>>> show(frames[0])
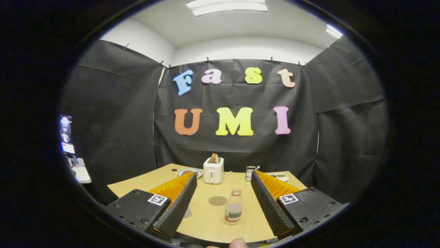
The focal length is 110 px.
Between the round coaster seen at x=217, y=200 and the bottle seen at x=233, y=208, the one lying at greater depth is the round coaster.
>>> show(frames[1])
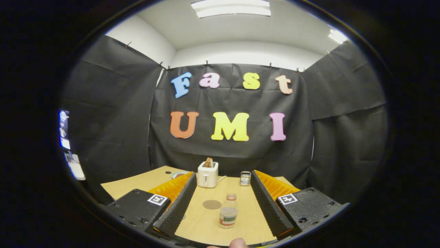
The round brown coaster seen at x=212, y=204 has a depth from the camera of 0.454 metres.
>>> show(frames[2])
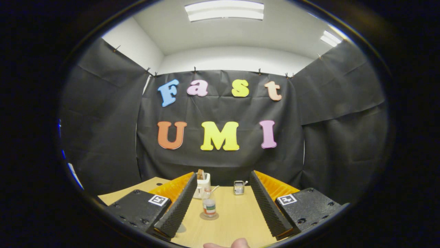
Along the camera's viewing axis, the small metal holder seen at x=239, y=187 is 0.694 metres out.
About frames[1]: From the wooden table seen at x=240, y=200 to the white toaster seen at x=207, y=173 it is 0.278 metres.
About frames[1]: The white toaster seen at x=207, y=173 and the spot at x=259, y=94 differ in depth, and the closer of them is the white toaster seen at x=207, y=173.
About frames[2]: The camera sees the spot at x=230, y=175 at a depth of 0.908 metres.
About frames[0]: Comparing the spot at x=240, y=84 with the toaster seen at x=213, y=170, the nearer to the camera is the toaster seen at x=213, y=170.
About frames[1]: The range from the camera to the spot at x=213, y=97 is 1.124 metres.
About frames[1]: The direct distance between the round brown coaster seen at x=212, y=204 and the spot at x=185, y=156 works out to 0.655 metres.
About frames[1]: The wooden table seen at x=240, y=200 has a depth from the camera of 0.507 metres.
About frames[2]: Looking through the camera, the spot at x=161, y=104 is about 1.139 metres away.
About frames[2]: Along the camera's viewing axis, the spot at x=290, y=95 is 1.109 metres out.
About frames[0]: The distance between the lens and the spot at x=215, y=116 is 1.067 metres.
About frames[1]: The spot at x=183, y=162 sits 1.013 metres from the camera.
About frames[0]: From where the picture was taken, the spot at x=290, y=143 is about 0.911 metres away.
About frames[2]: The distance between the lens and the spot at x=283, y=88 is 1.121 metres.
